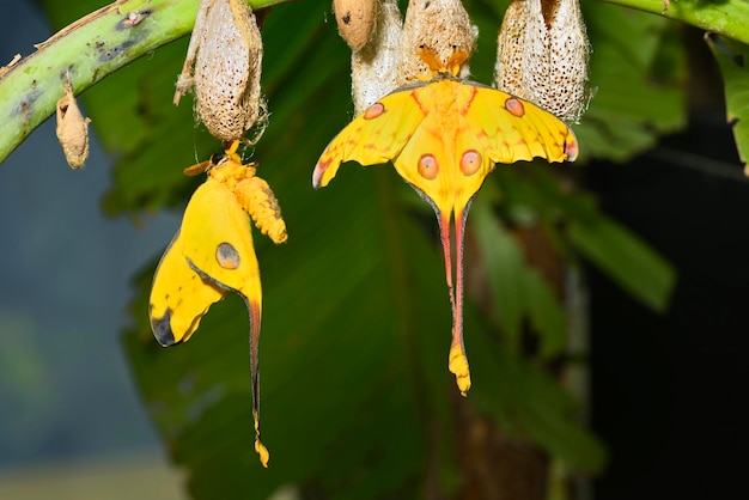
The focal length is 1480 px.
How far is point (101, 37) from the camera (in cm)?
90.9
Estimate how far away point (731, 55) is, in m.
1.136
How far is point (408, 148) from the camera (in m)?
0.884
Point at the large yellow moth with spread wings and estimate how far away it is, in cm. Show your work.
Pixel: (449, 153)
Edges: (449, 60), (463, 392)
Apparent span = √((463 - 449)² + (392 - 60)²) = 332 px
Real span ≈ 19.8 cm
Distance from the camera = focal length × real span / apparent span = 1480 × 19.8 / 332 = 88.3 cm
